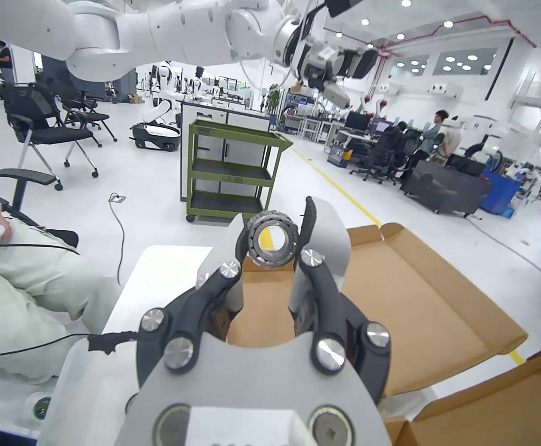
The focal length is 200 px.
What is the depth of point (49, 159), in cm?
217.8
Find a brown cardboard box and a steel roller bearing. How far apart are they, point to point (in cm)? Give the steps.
Brown cardboard box: pixel (444, 327), depth ≈ 32.6 cm
Steel roller bearing: pixel (269, 259), depth ≈ 11.8 cm
Offset across the image ≈ 36.0 cm
Depth offset = 32.6 − 11.8 = 20.8 cm
Distance = √(offset across the image² + depth offset²) = √(36.0² + 20.8²) = 41.6 cm
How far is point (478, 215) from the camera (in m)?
3.027
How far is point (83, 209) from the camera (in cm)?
154.8
